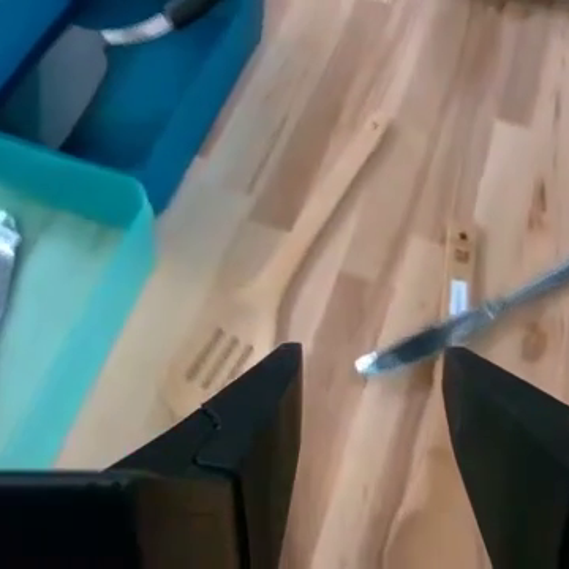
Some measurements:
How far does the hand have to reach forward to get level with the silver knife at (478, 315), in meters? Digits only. 0.250
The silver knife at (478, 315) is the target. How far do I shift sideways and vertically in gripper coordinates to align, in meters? right by 0.098, down by 0.091
